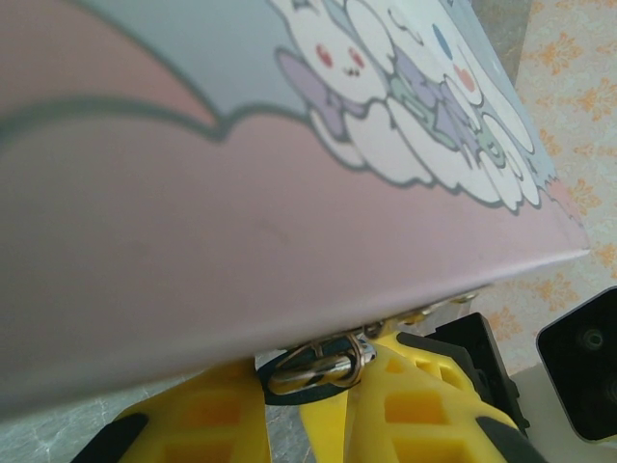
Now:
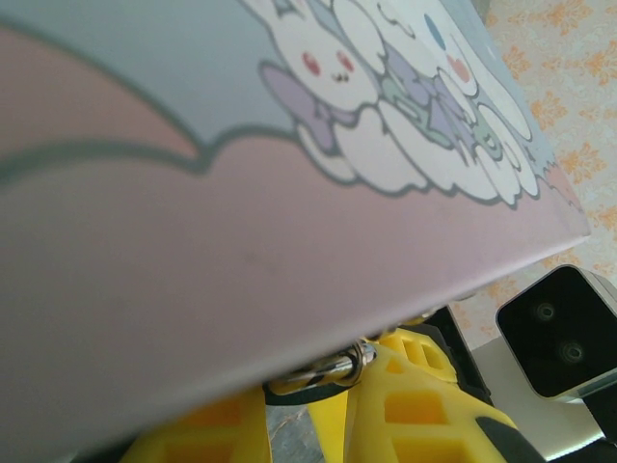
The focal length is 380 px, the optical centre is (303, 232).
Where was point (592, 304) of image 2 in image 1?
out of view
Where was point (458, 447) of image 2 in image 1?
on the gripper
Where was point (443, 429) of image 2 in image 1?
on the gripper
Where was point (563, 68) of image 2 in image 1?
out of view
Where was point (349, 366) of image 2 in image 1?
moved
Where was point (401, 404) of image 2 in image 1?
on the gripper
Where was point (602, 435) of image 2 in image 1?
out of view
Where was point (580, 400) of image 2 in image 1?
out of view
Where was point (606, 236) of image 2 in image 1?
out of view
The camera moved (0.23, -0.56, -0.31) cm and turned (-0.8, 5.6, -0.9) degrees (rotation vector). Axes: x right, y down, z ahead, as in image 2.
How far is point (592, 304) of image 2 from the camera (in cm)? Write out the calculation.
Match in image 1: out of view, so can't triangulate
Depth by eye ≈ 14.0 cm
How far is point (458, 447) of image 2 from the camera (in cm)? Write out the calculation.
Match in image 1: it moves with the camera, so can't triangulate
Depth by eye ≈ 5.5 cm
